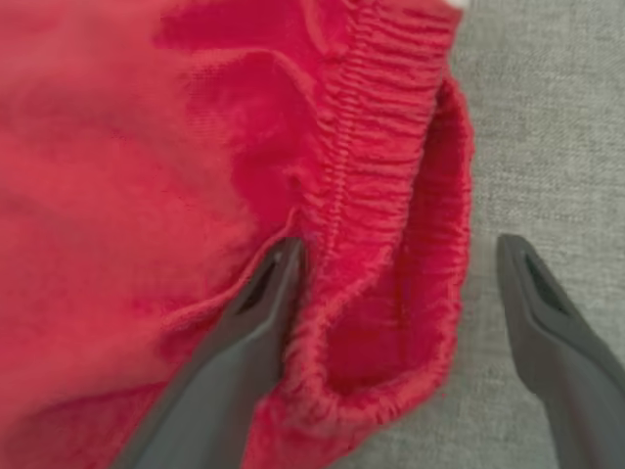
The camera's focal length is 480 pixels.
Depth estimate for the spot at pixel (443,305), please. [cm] 9.9 cm
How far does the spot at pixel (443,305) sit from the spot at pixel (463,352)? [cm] 1.2 cm
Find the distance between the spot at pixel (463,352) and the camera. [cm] 10.1 cm
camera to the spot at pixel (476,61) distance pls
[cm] 12.0 cm
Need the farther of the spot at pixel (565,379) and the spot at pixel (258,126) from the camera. the spot at pixel (258,126)
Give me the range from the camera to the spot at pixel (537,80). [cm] 11.5 cm
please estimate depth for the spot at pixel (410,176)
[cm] 9.8 cm
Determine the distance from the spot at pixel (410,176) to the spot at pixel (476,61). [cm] 4.6 cm
